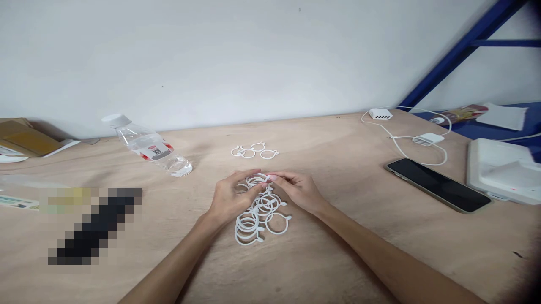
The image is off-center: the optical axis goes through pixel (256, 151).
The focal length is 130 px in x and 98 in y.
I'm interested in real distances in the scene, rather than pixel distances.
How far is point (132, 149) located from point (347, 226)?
41.2cm

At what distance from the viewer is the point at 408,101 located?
535 mm

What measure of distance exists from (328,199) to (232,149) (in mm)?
317

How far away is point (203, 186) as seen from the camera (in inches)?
13.21

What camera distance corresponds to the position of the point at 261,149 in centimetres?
42.0

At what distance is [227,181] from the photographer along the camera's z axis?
8.81 inches

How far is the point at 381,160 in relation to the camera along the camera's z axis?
1.154ft

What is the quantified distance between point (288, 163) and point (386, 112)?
0.492 meters

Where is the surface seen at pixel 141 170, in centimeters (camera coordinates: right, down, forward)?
(-35.5, 8.0, 40.5)

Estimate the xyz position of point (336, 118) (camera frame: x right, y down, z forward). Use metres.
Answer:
(0.336, -0.180, 0.544)

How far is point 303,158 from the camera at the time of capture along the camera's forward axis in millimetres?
375

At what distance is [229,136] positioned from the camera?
0.482m

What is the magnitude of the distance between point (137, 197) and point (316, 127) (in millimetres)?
623

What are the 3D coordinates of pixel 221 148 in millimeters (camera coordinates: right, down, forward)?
(-115, -11, 441)

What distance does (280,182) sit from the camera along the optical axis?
252 millimetres

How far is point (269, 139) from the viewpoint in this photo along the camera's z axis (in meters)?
0.453

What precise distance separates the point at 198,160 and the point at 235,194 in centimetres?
25.3

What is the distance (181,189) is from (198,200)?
6.5 cm
